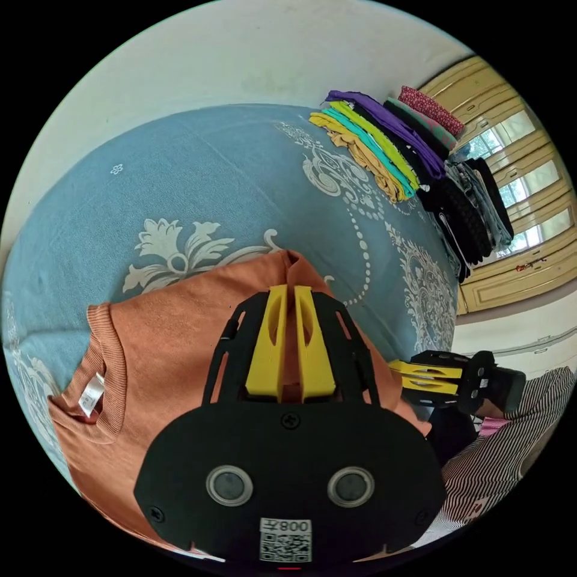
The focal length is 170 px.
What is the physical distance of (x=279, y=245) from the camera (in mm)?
201

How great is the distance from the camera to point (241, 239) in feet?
0.595

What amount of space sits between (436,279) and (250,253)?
1.823 ft

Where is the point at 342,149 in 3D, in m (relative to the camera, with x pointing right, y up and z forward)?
(0.142, 0.391, 0.347)

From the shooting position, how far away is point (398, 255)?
321 mm

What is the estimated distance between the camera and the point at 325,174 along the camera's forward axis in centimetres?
28.0

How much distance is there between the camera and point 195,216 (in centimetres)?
16.3

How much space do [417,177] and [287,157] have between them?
0.330 m

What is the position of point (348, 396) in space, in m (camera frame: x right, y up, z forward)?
(0.023, -0.041, 0.058)

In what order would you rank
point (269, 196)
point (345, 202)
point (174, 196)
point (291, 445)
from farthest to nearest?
point (345, 202)
point (269, 196)
point (174, 196)
point (291, 445)

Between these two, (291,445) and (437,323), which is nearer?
(291,445)

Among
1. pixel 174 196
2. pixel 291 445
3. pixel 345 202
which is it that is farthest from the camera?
pixel 345 202

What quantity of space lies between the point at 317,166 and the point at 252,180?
0.524 ft

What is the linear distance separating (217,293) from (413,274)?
40.8 cm

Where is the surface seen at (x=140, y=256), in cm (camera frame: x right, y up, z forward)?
(-15.4, 3.8, 13.0)

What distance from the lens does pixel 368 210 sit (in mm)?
310

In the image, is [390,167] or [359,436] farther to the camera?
[390,167]

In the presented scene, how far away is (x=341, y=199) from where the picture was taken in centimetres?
27.9

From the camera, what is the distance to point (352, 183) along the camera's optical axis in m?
0.315

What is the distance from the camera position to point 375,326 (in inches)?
9.55

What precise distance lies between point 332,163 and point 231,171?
243 mm

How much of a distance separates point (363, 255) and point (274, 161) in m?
0.220

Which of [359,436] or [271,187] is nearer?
[359,436]
